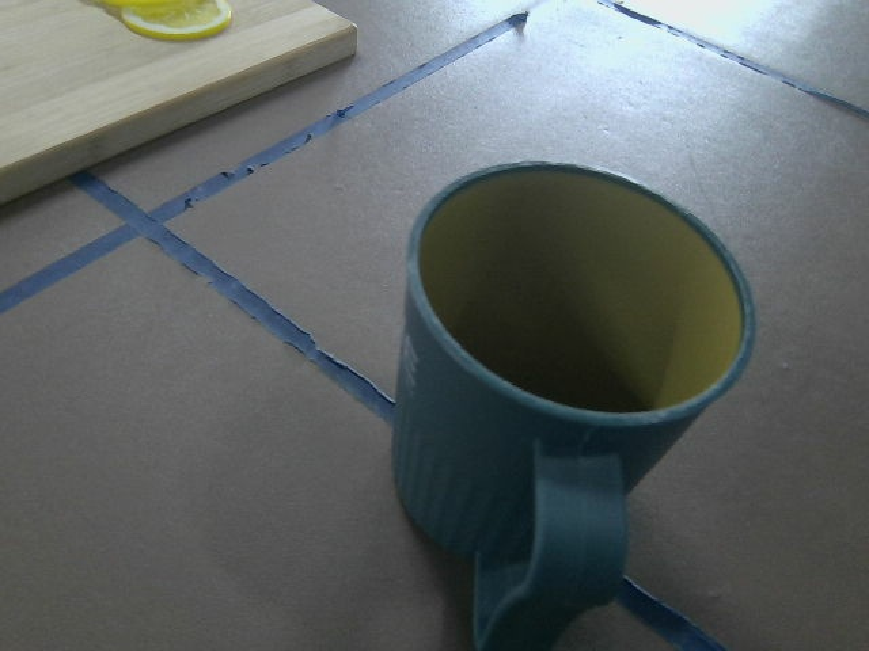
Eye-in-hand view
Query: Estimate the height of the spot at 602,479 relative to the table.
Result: approximately 8.5 cm
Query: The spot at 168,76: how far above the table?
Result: approximately 1.5 cm
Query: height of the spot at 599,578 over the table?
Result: approximately 7.9 cm
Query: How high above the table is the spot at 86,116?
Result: approximately 1.5 cm
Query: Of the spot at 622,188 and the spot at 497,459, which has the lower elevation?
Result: the spot at 497,459
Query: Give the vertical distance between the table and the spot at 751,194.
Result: approximately 0.0 cm
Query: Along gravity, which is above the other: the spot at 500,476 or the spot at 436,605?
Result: the spot at 500,476
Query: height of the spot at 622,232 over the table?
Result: approximately 8.3 cm
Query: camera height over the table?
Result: approximately 19.5 cm
